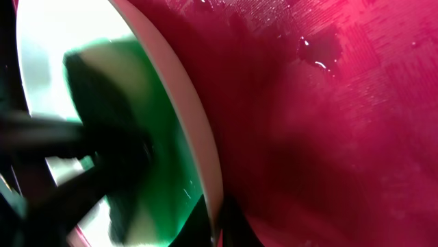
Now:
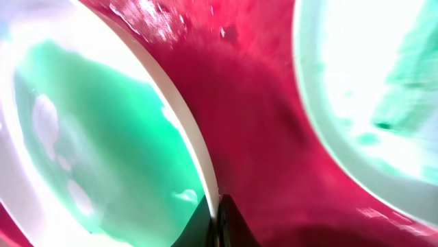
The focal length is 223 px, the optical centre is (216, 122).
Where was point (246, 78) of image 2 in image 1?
[347, 141]
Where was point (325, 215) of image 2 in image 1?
out of view
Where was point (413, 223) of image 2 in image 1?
out of view
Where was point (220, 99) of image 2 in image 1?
[288, 164]
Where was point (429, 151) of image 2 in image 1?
out of view
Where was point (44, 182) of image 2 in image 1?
hidden
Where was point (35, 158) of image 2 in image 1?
hidden
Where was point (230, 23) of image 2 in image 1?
[324, 26]
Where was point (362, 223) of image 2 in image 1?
out of view
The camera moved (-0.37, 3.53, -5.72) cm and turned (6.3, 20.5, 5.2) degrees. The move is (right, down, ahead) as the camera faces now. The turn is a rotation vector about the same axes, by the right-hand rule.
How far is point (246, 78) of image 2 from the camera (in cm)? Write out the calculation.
Same point in image 1: (347, 141)
Lens distortion: small
Without the rotation = (347, 141) rotated by (-6.3, -20.5, -5.2) degrees = (258, 155)
Shift in y = 155 - 78 = 77 px
Pixels from centre = 155 - 122 = 33 px
Depth = (focal length × move down - pixels from centre × move ahead) / shift = (223 × 3.53 - 33 × (-5.72)) / 77 = (787.19 - (-188.76)) / 77 = 975.95 / 77 = 12.7 cm
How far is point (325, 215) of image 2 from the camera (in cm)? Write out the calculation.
Same point in image 1: out of view, so can't triangulate
Estimated depth ≈ 13.2 cm
